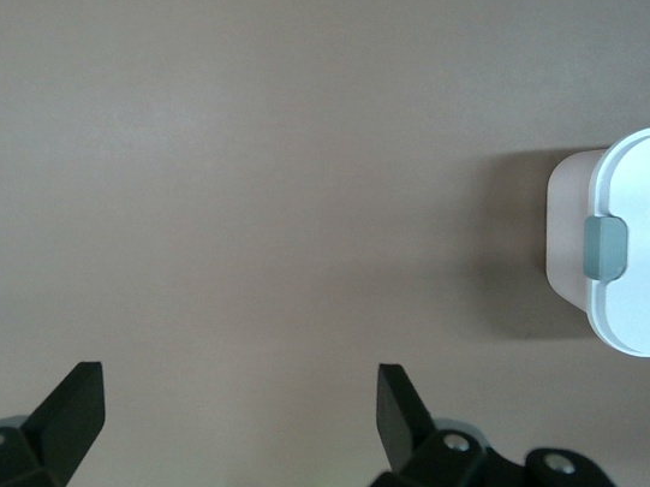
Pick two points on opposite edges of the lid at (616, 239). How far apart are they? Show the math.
Actual size ≈ 21.2 cm
Edge pixels: (616, 143), (616, 348)
Size in pixels = 348 - 143 = 205 px
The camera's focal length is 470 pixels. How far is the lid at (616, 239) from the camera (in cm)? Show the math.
Depth = focal length × actual size / size in pixels = 470 × 21.2 / 205 = 48.6 cm
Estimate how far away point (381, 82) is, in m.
0.61
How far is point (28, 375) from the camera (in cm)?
66.9
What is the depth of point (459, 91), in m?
0.61
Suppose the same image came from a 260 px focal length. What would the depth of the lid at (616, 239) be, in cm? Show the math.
Depth = focal length × actual size / size in pixels = 260 × 21.2 / 205 = 26.9 cm
